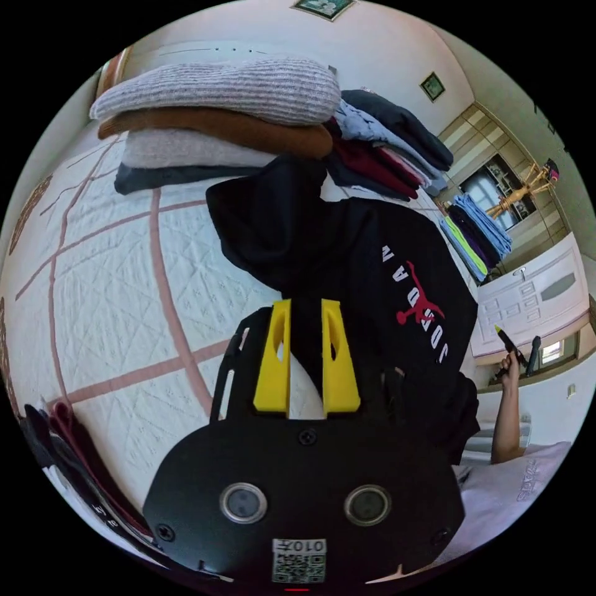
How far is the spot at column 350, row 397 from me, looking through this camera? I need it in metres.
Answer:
Depth: 0.064 m.
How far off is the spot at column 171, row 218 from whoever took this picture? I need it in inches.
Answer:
Roughly 7.9 in from the viewpoint.
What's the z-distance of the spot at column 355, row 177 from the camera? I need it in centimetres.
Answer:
That's 40.4 cm.
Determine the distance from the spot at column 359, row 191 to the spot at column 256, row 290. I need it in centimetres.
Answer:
Best guess: 45.9 cm.
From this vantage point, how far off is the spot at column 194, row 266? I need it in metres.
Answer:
0.197 m or so.
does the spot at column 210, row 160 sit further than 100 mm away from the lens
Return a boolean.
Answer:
True
